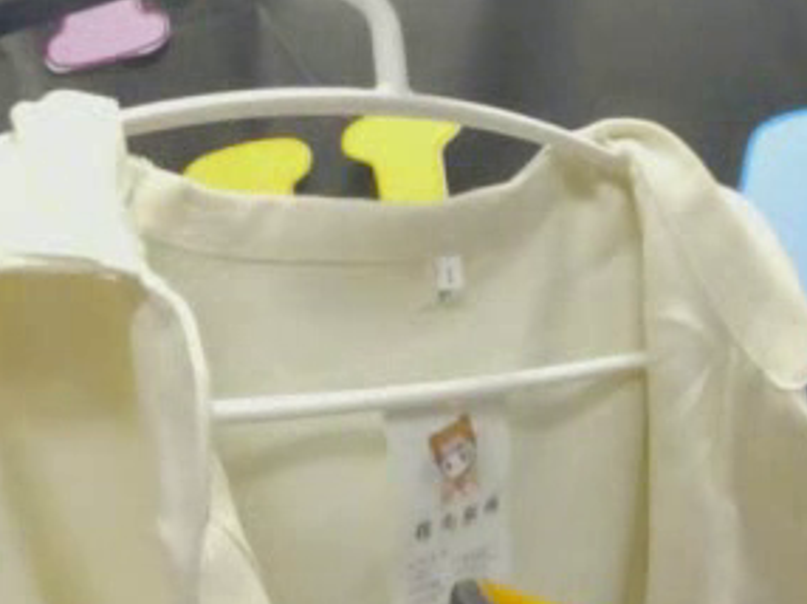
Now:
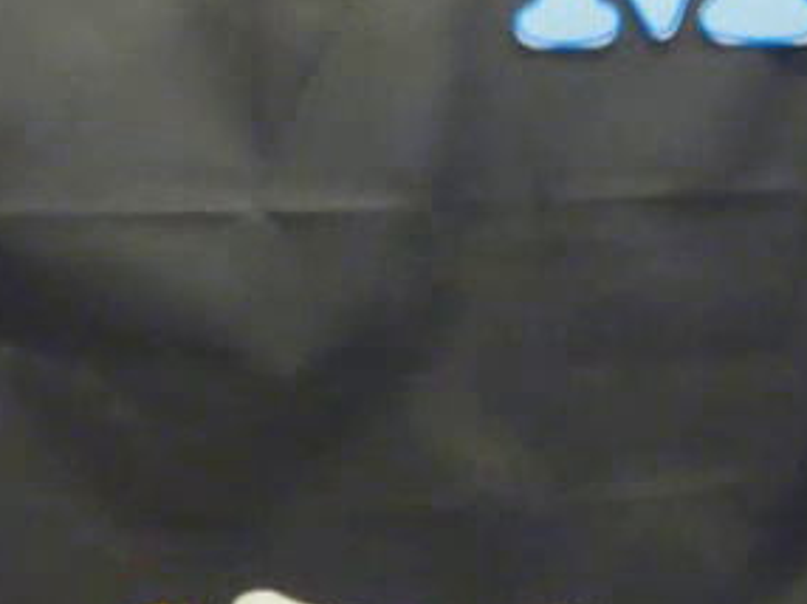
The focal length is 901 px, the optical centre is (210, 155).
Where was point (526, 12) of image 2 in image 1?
hidden
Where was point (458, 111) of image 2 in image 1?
hidden
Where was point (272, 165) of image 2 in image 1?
hidden
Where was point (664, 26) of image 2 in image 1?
hidden
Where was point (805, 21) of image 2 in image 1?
out of view
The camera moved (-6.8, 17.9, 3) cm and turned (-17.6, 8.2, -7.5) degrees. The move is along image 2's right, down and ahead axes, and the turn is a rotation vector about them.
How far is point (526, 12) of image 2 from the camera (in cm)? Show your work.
Same point in image 1: hidden, so can't triangulate
Estimated depth ≈ 79.4 cm
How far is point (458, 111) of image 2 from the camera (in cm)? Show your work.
Same point in image 1: hidden, so can't triangulate
Estimated depth ≈ 79.1 cm
